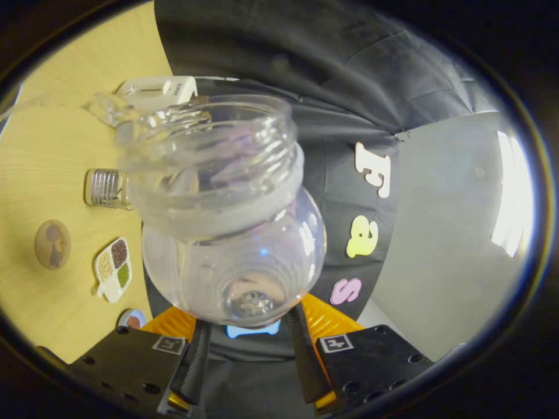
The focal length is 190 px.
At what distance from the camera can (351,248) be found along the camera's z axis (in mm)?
932

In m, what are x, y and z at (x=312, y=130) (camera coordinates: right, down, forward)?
(0.175, -0.448, 0.861)

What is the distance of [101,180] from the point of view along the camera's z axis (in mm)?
216

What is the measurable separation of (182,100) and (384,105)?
1080 millimetres

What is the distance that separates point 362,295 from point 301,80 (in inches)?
54.44

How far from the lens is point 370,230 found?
98.5cm

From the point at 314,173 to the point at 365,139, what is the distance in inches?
19.46

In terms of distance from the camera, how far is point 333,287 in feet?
2.927

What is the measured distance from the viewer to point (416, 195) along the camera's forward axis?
119.4cm

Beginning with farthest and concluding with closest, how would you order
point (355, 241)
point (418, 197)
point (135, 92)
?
1. point (418, 197)
2. point (355, 241)
3. point (135, 92)

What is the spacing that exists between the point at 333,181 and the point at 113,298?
0.975m

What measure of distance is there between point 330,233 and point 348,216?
14.5 cm

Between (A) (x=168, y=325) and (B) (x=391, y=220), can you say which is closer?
(A) (x=168, y=325)

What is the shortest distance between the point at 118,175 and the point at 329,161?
2.817 ft

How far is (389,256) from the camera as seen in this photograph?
1.414m

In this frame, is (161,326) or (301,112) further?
(301,112)

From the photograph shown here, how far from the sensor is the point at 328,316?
90 millimetres

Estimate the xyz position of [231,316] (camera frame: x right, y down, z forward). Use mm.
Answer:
(-21, 59, 76)

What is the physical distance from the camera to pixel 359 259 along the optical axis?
0.956 meters

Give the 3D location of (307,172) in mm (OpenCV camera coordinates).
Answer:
(127, -190, 841)

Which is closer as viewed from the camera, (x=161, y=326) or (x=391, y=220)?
(x=161, y=326)

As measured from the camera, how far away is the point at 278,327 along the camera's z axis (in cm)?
78.5

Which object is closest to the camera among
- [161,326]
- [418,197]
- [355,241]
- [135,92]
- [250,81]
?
[161,326]
